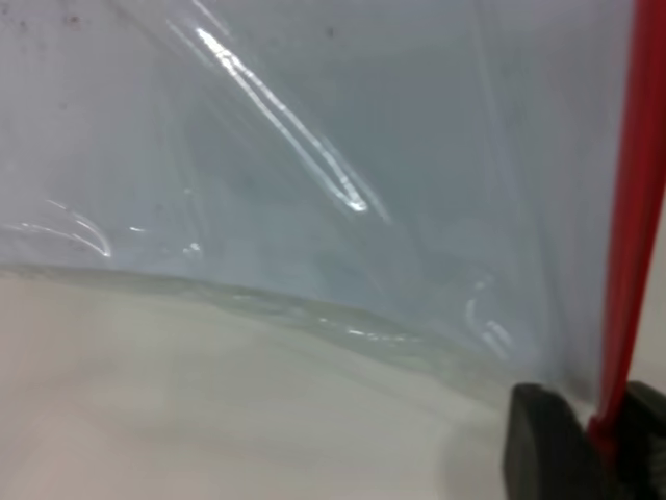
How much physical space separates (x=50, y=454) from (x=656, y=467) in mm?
165

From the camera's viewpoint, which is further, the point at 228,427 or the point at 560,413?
the point at 228,427

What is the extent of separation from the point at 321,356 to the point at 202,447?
0.042 metres

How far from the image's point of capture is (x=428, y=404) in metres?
0.179

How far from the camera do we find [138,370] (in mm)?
193

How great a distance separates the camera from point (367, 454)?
0.174 metres

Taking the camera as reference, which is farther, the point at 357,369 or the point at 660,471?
the point at 357,369

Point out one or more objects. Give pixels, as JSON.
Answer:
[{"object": "red zipper", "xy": [636, 207]}]

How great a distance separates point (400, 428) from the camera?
0.573 ft

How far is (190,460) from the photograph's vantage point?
182 millimetres

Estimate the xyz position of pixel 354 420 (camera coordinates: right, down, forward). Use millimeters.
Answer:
(8, 46, 177)

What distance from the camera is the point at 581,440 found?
0.334 feet

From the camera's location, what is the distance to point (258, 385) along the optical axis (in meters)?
0.185

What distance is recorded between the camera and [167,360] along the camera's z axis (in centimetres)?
19.3

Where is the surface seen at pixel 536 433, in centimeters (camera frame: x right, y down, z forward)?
(3.4, 2.9, 10.4)

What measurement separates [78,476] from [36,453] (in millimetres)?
16

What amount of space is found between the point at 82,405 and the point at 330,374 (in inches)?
2.99
